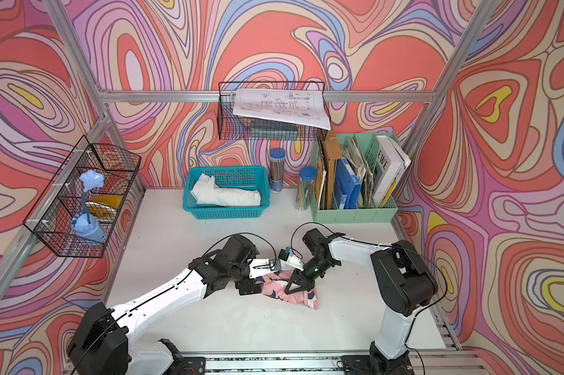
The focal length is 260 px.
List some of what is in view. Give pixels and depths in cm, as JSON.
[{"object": "stack of worn papers", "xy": [356, 157], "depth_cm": 97.0}, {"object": "blue lid straw tube", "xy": [305, 184], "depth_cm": 104.5}, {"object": "yellow item in basket", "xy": [105, 206], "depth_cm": 71.6}, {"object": "mint green file organizer", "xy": [389, 210], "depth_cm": 103.4}, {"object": "white folded cloth", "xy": [206, 191], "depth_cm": 111.9}, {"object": "blue lid pencil tube", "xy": [276, 165], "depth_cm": 110.9}]
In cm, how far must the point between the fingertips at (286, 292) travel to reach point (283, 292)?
1.5
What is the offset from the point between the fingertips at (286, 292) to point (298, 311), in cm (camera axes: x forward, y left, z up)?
-2.1, -3.8, -5.8
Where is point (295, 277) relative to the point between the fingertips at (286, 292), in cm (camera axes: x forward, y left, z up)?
-4.2, -2.4, 5.9
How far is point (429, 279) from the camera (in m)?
0.518
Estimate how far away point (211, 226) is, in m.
1.086
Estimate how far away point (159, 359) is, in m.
0.587
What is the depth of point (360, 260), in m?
0.614
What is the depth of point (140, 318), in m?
0.443
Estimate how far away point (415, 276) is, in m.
0.525
